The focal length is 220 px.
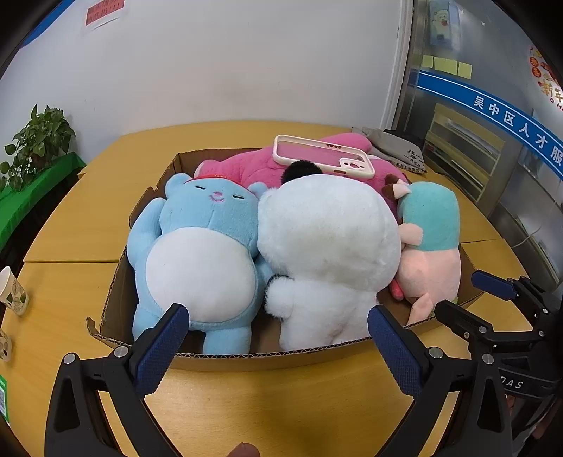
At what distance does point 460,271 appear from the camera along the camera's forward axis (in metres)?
0.203

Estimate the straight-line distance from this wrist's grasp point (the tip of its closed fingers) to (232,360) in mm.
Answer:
67

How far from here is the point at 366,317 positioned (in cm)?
18.3

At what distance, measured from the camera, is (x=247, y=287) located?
18.4cm

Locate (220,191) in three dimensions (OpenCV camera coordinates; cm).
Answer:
(-5.7, -5.0, 20.4)

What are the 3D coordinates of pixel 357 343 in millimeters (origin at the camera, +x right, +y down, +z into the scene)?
(64, 83, 155)

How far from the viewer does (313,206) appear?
0.176m

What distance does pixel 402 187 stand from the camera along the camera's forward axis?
24.0 centimetres

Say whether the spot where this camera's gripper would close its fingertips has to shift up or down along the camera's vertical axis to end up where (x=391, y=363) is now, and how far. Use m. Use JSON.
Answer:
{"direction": "down", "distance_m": 0.020}

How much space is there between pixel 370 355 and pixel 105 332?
274 millimetres

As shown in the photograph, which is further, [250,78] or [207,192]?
[250,78]

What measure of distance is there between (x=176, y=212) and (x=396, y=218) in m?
0.263

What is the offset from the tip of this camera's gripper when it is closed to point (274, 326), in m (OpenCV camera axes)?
(-0.005, 0.061, 0.105)

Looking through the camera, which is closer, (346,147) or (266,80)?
(346,147)

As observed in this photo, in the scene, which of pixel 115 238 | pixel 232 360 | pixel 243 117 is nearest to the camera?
pixel 232 360

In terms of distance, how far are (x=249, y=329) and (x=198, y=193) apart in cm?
14.2

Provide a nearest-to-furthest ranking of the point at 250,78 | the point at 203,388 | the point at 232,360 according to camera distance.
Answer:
the point at 232,360
the point at 203,388
the point at 250,78

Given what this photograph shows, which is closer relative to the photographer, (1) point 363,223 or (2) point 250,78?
(1) point 363,223

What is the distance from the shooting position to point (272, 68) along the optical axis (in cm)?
69.4

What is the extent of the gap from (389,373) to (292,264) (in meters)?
0.180

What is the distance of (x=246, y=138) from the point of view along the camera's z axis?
0.662 m

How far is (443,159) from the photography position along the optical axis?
2.358ft

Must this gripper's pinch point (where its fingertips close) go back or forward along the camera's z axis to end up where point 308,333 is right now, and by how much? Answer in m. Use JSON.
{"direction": "forward", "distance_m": 0.046}

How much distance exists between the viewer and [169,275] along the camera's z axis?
16.0cm

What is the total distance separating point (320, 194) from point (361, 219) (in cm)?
4.1

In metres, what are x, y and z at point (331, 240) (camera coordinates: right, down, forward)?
(0.041, -0.002, 0.167)

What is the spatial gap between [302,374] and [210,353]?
0.322ft
